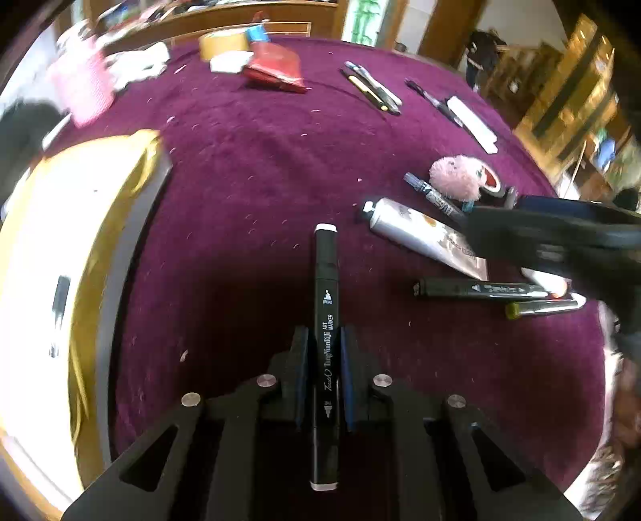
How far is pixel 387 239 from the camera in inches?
6.43

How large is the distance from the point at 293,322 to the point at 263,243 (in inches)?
2.04

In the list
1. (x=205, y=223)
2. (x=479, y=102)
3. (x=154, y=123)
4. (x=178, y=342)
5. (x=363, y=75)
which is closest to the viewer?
(x=178, y=342)

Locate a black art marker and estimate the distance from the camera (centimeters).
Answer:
(325,281), 13.1 centimeters

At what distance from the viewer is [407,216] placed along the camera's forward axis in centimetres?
15.1

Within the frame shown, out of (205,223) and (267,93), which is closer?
(205,223)

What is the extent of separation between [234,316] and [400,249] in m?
0.114

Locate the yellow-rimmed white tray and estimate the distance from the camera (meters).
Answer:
(116, 209), 0.100 meters

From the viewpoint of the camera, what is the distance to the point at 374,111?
9.42 inches

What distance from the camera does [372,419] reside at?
0.065m

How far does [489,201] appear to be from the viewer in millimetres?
195

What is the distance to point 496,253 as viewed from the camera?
7.3 centimetres

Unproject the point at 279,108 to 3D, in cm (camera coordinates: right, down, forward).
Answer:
(-4.5, -17.3, 21.6)

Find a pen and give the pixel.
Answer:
(60, 297)

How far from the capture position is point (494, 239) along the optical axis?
0.072 metres

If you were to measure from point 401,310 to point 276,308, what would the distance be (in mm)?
74

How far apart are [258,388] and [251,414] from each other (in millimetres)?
13

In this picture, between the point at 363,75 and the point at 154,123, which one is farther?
the point at 363,75

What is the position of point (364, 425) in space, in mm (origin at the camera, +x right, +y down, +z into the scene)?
(13, 48, 65)

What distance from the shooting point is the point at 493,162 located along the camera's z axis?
245 mm
